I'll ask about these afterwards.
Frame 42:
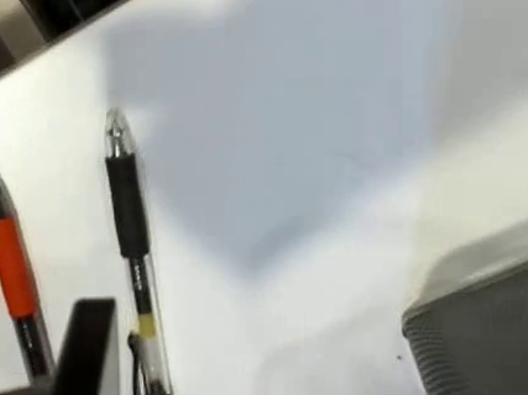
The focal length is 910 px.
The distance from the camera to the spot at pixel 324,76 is 33.5 cm.
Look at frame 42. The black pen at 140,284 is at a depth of 33.7 cm.
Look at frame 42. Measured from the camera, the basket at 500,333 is 35.0 cm away.
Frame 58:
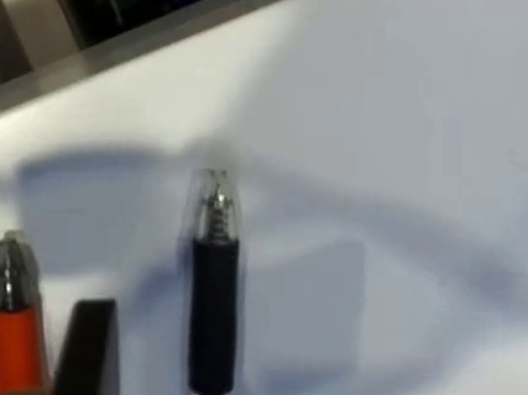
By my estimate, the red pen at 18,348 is 19.9 cm from the camera.
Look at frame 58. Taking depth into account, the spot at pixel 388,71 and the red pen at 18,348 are 10.5 cm apart.
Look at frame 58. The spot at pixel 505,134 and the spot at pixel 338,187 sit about 4.1 cm from each other.
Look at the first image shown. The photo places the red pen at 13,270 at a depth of 32.0 cm.
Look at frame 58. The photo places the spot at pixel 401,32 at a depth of 21.0 cm.
